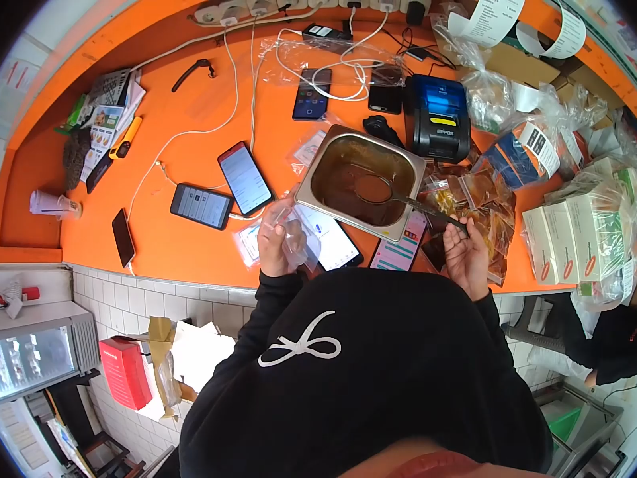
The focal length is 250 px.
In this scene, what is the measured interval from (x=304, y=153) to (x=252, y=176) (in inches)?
4.56

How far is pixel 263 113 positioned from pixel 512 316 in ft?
5.291

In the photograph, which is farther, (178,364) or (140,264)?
(178,364)

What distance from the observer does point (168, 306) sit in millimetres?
1309

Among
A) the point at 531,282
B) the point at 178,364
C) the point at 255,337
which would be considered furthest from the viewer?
the point at 178,364

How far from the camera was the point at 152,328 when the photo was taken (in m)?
0.771

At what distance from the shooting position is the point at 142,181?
0.514 meters

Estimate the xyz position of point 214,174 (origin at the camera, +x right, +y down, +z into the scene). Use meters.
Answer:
(-0.228, -0.142, 0.489)

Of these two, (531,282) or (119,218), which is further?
(119,218)

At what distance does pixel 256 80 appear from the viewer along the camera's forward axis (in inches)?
20.10

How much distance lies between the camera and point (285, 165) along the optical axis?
482 millimetres

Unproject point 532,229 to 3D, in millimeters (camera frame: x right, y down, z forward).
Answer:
(466, -28, 384)

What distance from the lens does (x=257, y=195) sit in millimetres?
472

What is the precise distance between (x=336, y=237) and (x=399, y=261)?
126 mm

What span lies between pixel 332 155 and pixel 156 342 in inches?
36.87

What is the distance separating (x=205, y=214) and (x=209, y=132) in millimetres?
201

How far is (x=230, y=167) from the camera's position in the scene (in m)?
0.487

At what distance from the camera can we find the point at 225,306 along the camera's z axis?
4.237ft

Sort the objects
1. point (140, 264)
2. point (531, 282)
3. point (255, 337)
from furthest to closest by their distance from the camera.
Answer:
1. point (140, 264)
2. point (531, 282)
3. point (255, 337)

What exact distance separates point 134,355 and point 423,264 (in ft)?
3.203

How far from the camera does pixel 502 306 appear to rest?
1101 mm

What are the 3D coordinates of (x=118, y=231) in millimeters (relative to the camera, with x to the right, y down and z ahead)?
(-547, -29, 504)
